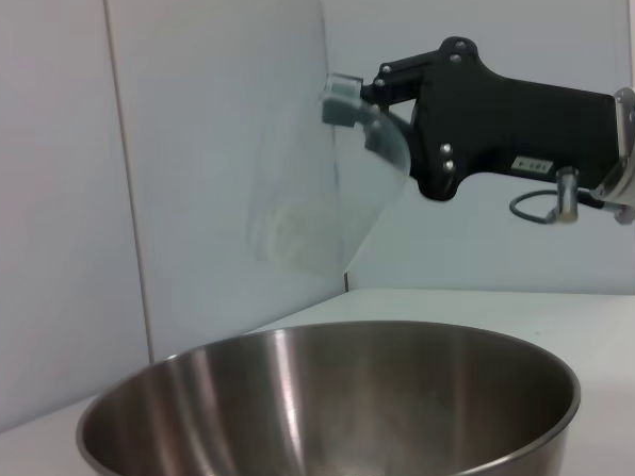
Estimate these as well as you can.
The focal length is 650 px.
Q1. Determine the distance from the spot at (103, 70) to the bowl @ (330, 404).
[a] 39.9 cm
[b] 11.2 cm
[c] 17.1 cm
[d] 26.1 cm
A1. a

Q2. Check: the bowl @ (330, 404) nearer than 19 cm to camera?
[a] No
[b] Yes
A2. a

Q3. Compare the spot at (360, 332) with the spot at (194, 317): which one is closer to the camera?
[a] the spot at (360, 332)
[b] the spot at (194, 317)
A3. a

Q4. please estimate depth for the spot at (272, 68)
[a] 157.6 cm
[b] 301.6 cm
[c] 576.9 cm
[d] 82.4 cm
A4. d

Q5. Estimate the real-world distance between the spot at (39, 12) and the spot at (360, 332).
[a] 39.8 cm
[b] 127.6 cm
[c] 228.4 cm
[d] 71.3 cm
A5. a

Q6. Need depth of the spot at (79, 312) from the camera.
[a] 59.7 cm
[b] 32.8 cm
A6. a

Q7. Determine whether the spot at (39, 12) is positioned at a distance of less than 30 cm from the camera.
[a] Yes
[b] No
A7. b

